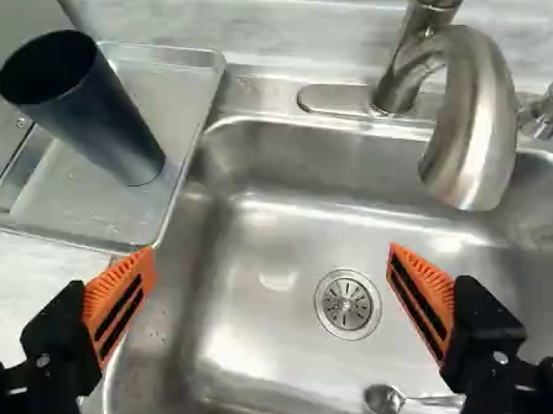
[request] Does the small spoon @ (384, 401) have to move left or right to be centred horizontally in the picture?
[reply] left
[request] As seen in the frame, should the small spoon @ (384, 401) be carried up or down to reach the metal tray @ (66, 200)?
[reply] up
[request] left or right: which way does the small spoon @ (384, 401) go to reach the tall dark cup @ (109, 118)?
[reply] left
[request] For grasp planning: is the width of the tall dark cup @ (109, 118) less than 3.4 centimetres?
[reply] no
